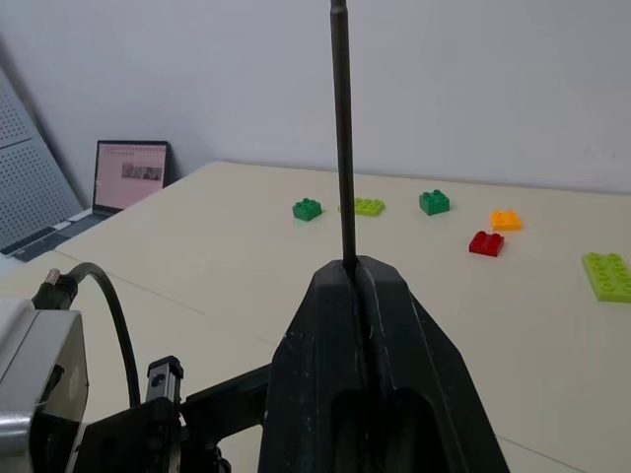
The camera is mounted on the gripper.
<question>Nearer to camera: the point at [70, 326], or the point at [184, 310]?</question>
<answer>The point at [70, 326].</answer>
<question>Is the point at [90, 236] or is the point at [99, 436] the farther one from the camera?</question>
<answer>The point at [90, 236].</answer>
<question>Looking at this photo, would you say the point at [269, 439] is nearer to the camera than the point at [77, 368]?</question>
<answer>Yes.</answer>
